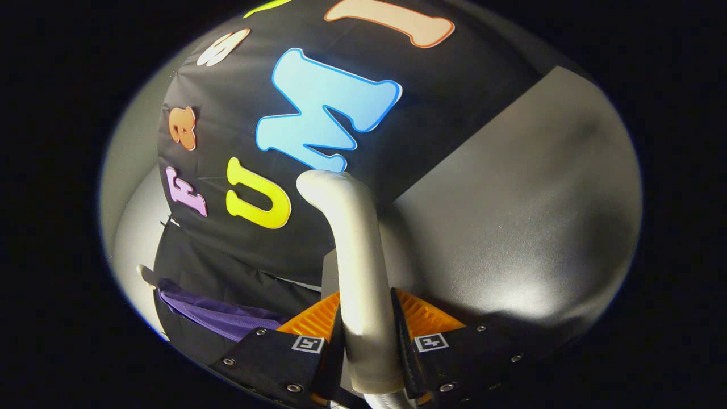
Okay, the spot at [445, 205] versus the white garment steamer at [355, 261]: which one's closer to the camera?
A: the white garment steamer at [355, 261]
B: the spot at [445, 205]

A: the white garment steamer at [355, 261]

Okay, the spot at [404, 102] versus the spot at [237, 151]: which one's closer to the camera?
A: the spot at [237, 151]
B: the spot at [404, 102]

B: the spot at [404, 102]

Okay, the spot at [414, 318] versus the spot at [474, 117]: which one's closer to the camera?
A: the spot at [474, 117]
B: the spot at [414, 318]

B: the spot at [414, 318]

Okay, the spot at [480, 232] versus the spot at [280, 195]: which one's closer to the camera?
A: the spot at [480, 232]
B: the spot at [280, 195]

A: the spot at [480, 232]

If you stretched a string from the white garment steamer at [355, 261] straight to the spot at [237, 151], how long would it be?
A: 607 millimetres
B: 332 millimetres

A: 607 millimetres

